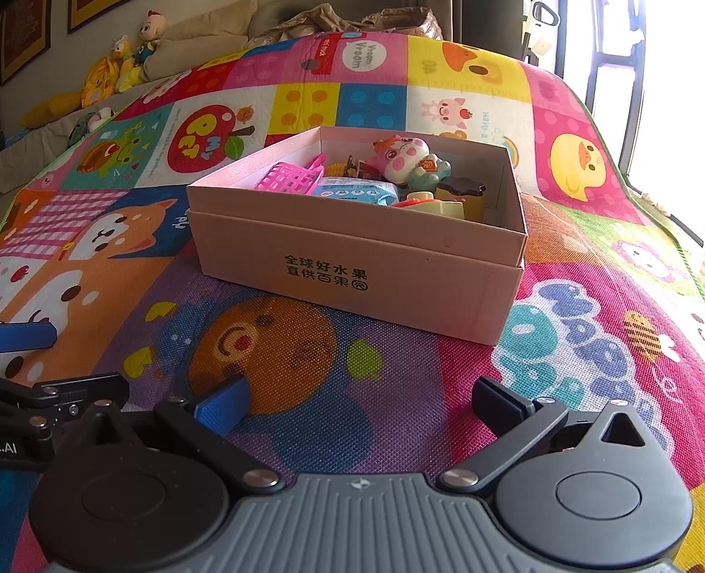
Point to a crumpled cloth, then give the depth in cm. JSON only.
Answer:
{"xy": [337, 18], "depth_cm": 62.5}

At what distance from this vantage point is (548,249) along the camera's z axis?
260 mm

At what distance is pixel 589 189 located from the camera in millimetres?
420

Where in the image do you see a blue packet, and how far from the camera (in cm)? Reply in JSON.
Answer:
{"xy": [351, 191], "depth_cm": 23.2}

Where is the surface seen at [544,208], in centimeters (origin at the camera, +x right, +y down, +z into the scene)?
(22.9, -9.6, 35.2)

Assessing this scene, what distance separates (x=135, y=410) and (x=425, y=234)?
0.170m

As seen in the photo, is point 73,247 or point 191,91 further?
point 191,91

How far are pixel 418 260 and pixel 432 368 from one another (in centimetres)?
5.5

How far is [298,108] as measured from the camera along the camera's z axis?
18.13 inches

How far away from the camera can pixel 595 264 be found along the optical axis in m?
0.249

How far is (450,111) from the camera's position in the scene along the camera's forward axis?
44.3 cm

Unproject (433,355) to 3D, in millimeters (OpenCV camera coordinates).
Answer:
(42, 36, 172)

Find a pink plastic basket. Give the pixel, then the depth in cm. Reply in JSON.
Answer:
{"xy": [288, 177], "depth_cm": 23.6}

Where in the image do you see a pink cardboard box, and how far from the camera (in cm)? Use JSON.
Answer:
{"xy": [356, 273], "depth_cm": 17.8}

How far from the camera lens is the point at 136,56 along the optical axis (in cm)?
100.3

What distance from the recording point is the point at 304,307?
0.204 m

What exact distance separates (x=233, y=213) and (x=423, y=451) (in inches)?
6.39

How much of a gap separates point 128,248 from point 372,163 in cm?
24.7

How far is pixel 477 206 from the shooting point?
0.243m

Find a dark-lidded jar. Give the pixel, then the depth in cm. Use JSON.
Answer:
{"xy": [460, 191], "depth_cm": 24.3}

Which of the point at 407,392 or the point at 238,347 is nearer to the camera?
the point at 407,392

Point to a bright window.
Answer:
[674, 82]

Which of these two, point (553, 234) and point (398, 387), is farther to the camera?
point (553, 234)
